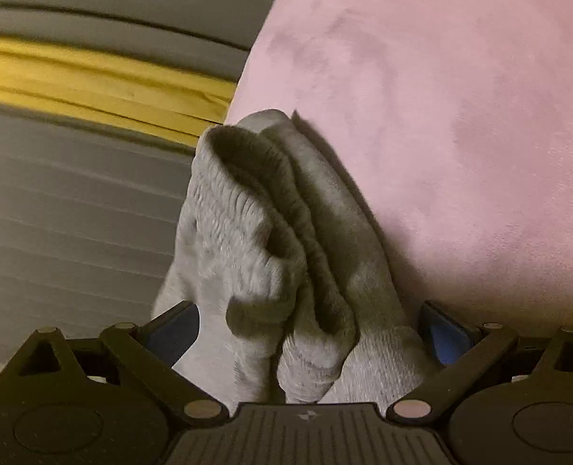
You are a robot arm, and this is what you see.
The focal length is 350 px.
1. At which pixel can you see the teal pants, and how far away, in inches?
no teal pants in this image
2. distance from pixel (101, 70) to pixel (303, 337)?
approximately 48.2 inches
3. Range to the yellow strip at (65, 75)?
approximately 37.7 inches
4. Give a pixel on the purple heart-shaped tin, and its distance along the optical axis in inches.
no purple heart-shaped tin in view
